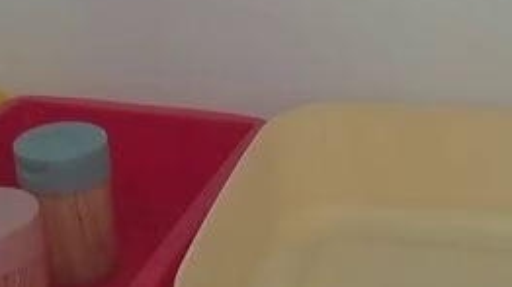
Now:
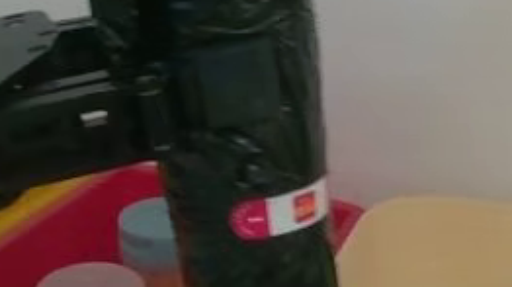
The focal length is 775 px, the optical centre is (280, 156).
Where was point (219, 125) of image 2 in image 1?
moved
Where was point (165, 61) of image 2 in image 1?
moved
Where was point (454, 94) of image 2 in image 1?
out of view
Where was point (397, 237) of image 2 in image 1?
[302, 143]
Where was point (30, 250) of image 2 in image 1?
out of view
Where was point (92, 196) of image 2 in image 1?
out of view
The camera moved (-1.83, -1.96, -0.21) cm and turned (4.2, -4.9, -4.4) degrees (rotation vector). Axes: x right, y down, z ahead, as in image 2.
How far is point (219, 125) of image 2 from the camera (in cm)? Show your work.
Match in image 1: it moved, so can't triangulate
Depth by eye ≈ 17.8 cm
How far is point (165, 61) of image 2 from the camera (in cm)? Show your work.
Match in image 1: it moved, so can't triangulate
Depth by eye ≈ 17.4 cm
